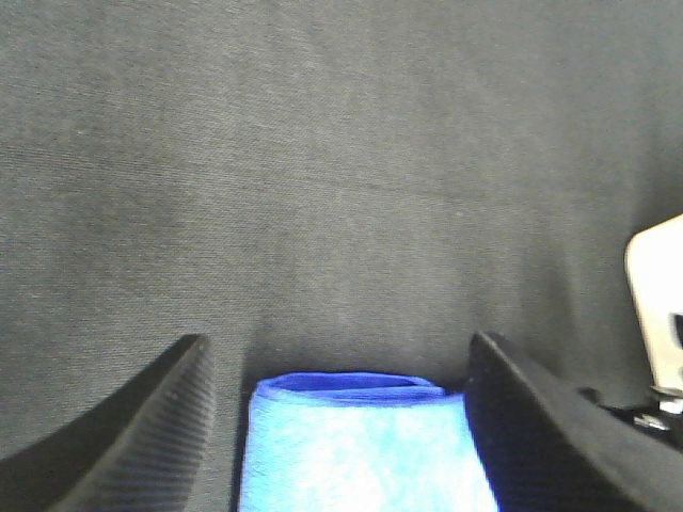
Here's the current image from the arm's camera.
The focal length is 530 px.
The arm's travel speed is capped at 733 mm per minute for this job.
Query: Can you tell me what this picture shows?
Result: Two dark, blurry gripper fingers are over a light blue piece of fabric with a darker blue edge, lying on a dark grey cloth-like surface, with part of a pale object at the right edge.
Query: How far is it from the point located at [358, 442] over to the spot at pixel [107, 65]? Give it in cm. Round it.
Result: Best guess: 23cm.
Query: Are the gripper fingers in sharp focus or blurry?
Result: They are blurry.
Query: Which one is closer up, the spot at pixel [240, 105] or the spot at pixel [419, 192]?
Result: The spot at pixel [240, 105].
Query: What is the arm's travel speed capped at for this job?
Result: It is capped at 733 mm per minute.
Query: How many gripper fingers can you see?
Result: Two.
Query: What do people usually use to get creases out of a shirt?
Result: An iron.
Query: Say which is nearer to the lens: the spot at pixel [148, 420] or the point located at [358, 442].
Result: Should be the spot at pixel [148, 420].
